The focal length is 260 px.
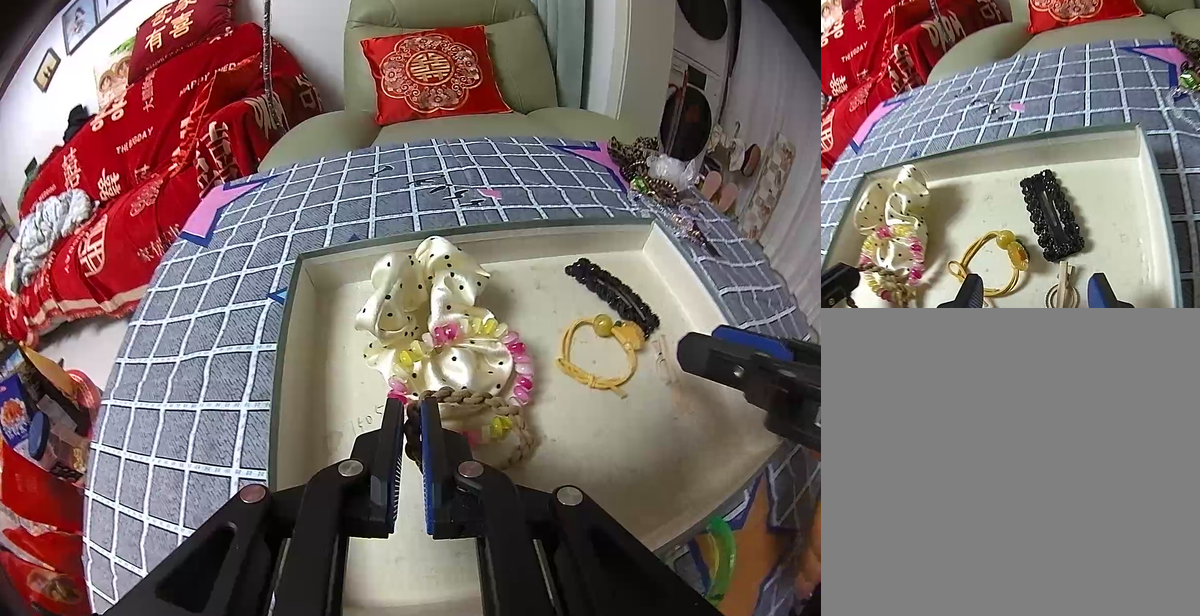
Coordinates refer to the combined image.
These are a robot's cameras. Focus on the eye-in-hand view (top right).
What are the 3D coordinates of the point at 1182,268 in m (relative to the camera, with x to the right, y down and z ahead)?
(0.106, 0.065, 0.125)

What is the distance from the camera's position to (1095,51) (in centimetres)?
36.8

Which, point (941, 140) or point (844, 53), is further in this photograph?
point (844, 53)

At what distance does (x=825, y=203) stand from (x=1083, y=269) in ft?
1.350

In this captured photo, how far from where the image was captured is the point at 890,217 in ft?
0.663

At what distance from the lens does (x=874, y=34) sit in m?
1.413

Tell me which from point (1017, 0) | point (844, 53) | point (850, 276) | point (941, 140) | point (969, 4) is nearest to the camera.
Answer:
point (850, 276)

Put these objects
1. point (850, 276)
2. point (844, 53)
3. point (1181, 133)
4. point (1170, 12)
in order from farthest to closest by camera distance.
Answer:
point (844, 53)
point (1170, 12)
point (1181, 133)
point (850, 276)

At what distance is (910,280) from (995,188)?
0.340 feet

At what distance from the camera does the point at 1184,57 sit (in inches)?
11.69

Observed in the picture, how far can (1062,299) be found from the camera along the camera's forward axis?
0.444 ft

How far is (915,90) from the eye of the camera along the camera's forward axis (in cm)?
51.9

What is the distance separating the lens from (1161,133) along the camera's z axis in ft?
0.685

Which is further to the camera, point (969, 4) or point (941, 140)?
point (969, 4)

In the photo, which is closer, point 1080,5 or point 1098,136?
point 1098,136

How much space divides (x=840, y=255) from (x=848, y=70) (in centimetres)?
184.3

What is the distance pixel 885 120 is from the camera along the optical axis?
1.547 ft

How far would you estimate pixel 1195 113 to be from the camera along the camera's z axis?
0.213 metres

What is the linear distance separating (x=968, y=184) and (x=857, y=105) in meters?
1.157

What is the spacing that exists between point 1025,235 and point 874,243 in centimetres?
13.0

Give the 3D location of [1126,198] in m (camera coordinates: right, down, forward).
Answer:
(0.083, 0.030, 0.174)

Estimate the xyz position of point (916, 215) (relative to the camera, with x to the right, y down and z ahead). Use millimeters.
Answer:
(-79, 48, 207)

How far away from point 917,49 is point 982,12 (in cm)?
66.6
